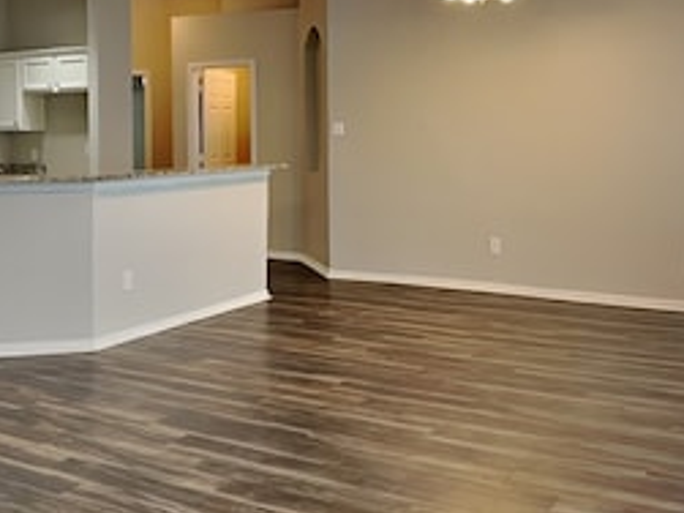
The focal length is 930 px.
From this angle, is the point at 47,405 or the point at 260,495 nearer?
the point at 260,495

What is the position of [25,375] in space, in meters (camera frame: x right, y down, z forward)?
(-1.58, 0.58, 4.68)

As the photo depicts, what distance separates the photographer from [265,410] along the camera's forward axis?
13.5 ft

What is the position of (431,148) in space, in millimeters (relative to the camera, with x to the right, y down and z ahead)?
(700, -854, 7302)

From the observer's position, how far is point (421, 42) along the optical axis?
23.7 feet

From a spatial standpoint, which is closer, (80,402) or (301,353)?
(80,402)

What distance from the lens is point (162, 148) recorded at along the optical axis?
10321 millimetres

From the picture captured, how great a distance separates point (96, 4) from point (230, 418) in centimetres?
520

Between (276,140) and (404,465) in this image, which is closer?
(404,465)

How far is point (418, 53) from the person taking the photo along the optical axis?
725 cm

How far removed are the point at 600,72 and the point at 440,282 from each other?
6.61 ft

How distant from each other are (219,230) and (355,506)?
11.7 ft

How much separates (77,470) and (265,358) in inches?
70.8

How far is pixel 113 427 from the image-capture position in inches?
153

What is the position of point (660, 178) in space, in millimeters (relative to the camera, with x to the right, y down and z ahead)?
(2189, -546, 6465)

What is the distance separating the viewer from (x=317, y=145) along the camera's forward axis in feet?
27.6

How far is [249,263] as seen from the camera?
22.3ft

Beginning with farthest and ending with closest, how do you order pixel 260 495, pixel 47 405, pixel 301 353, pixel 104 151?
pixel 104 151
pixel 301 353
pixel 47 405
pixel 260 495

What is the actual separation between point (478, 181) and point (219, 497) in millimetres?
4457

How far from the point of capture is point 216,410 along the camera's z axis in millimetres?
4129

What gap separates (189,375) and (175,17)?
597 centimetres

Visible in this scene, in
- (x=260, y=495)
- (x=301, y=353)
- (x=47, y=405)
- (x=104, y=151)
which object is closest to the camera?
(x=260, y=495)

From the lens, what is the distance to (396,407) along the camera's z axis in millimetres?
4164
